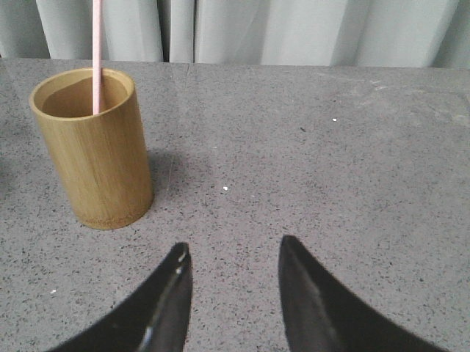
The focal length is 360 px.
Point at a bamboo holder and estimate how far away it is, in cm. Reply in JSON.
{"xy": [97, 150], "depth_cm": 28.1}
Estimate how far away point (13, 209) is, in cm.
36.3
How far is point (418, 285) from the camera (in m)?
0.316
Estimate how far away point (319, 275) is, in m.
0.087
